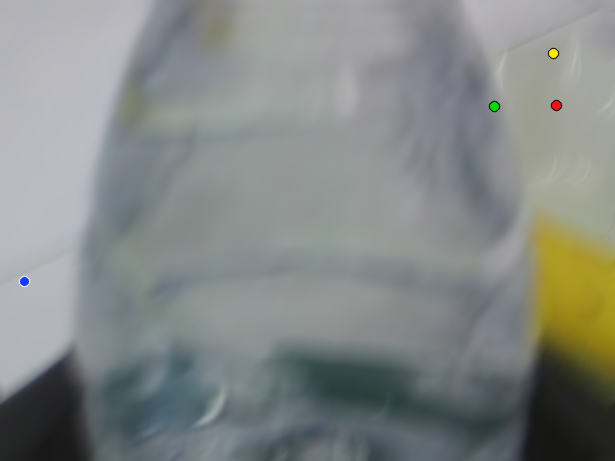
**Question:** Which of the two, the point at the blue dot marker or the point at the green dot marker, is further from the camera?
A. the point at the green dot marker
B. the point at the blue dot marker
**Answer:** A

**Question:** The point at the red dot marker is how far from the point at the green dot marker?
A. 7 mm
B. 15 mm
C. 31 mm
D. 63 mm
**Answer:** C

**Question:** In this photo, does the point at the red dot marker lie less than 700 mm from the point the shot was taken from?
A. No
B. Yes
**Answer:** B

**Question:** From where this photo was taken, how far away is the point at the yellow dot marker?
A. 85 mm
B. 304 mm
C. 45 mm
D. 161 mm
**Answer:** B

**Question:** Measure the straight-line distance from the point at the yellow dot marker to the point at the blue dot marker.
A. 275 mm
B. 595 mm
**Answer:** A

